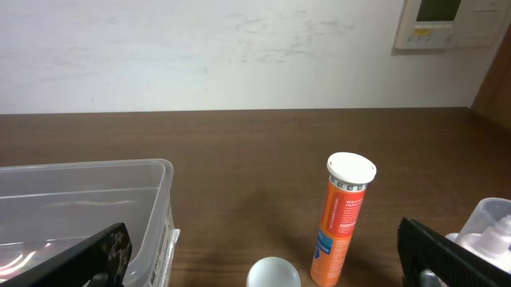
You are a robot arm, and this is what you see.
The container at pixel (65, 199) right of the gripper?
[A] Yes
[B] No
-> B
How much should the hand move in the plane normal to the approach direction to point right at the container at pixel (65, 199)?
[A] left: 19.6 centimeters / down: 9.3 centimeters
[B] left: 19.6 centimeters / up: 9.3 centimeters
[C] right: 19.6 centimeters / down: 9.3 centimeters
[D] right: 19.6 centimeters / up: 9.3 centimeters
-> A
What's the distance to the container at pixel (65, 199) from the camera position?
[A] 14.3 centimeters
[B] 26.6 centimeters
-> B
